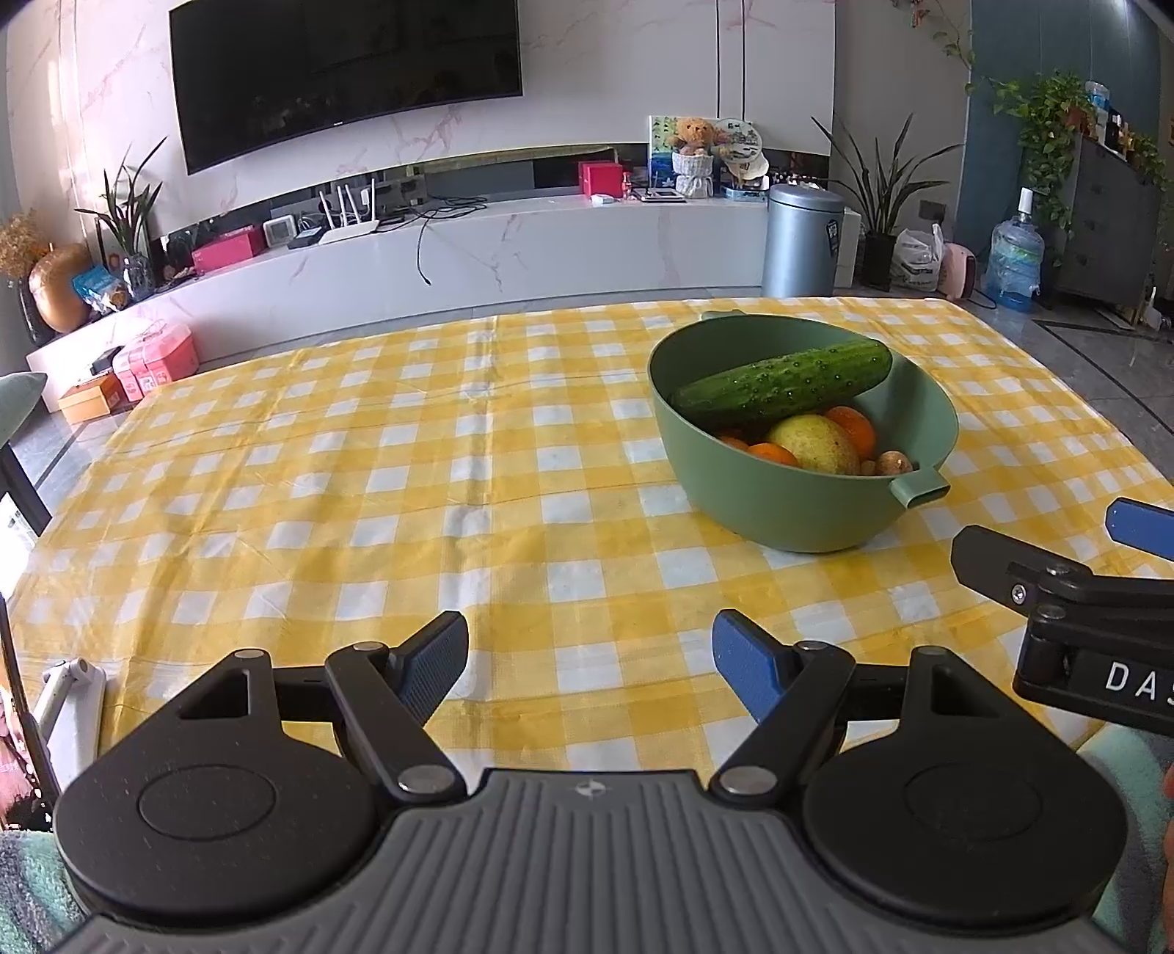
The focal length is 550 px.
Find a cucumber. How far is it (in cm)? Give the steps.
Position in the image: (782, 382)
Edge pixels: (775, 358), (791, 414)
Apparent span = √((791 − 775)² + (414 − 358)²) = 58 px
Actual span ≈ 3.5 cm
Depth = focal length × actual span / apparent span = 550 × 3.5 / 58 = 33.2 cm
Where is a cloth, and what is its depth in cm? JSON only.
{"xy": [331, 500], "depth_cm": 36.1}
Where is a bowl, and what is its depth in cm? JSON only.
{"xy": [793, 507], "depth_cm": 25.9}
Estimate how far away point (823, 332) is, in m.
0.374
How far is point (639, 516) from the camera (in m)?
0.338
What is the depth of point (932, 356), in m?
0.516
